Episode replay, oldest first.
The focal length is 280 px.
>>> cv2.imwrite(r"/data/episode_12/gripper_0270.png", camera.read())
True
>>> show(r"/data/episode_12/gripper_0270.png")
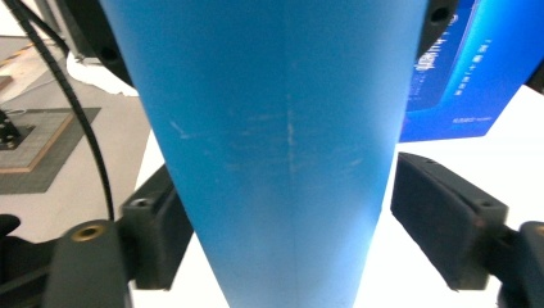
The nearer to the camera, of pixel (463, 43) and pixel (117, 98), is pixel (463, 43).
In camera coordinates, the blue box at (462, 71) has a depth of 26.0 cm.
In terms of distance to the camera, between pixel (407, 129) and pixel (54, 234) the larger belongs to pixel (54, 234).
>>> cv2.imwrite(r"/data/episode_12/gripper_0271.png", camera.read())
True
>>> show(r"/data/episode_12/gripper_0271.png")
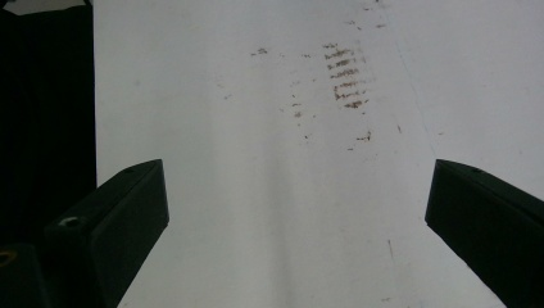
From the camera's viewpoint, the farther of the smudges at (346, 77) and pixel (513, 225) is the smudges at (346, 77).
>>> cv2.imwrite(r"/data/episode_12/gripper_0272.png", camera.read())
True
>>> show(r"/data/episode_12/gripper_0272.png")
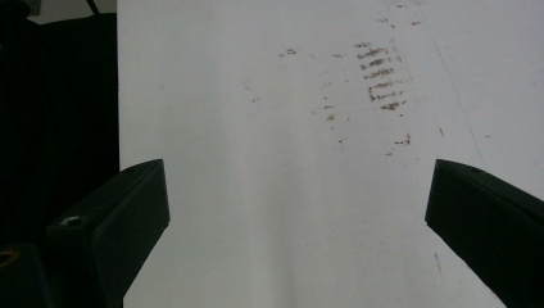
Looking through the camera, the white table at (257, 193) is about 22.6 cm away.
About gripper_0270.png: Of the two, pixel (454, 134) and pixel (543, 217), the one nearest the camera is pixel (543, 217).
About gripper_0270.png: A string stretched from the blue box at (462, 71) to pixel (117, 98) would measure 177.1 cm.
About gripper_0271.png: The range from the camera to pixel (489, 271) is 7.3 cm.
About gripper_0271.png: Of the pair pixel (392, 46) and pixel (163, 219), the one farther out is pixel (392, 46).
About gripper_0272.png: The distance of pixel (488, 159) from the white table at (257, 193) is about 19.4 cm.
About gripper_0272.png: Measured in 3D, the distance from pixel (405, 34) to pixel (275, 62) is 12.7 cm.
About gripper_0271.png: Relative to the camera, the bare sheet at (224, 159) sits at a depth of 24.8 cm.
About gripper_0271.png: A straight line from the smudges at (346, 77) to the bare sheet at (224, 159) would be 14.0 cm long.
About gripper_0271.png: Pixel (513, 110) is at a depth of 26.7 cm.
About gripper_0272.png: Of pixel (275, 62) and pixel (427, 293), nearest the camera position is pixel (427, 293).
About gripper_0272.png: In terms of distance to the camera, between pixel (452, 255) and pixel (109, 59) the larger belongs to pixel (109, 59).
